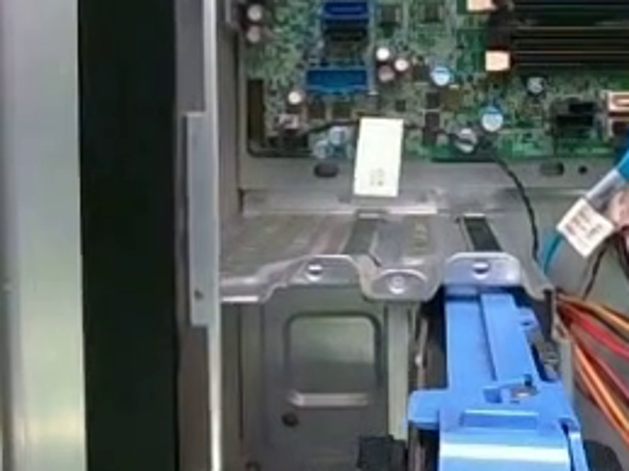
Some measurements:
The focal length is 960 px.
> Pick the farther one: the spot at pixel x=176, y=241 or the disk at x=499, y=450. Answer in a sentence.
Of the pair the spot at pixel x=176, y=241 and the disk at x=499, y=450, the one farther out is the spot at pixel x=176, y=241.
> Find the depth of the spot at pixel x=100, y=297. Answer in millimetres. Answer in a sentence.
Looking through the camera, the spot at pixel x=100, y=297 is about 203 millimetres away.
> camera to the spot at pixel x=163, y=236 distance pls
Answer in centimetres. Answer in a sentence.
The distance from the camera to the spot at pixel x=163, y=236 is 20.1 centimetres.
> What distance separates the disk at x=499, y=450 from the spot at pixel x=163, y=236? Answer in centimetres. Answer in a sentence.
Measured in 3D, the distance from the disk at x=499, y=450 to the spot at pixel x=163, y=236 is 9.5 centimetres.
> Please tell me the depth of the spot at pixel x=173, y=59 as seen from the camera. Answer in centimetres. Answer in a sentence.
The spot at pixel x=173, y=59 appears at a camera distance of 19.5 centimetres.
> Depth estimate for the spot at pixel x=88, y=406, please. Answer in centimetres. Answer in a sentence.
The z-distance from the camera to the spot at pixel x=88, y=406 is 20.7 centimetres.
